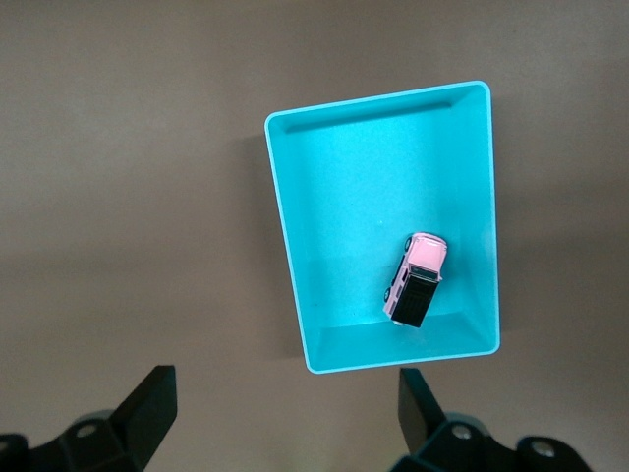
from the fingertips, is the pink jeep toy under 90 cm away -> yep
What depth does the camera see the turquoise bin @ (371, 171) at, in cm? Just the number. -> 51.6
How far laterally do the gripper fingers have to travel to be aligned with the turquoise bin, in cm? -> right 8.9
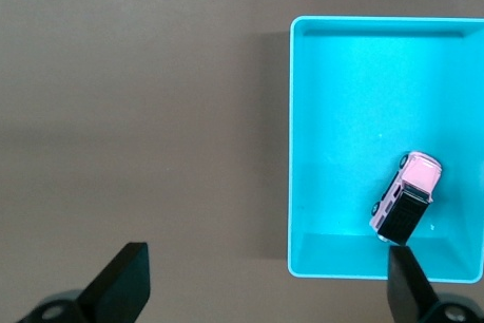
from the fingertips, is the turquoise bin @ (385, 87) under 70 cm away -> yep
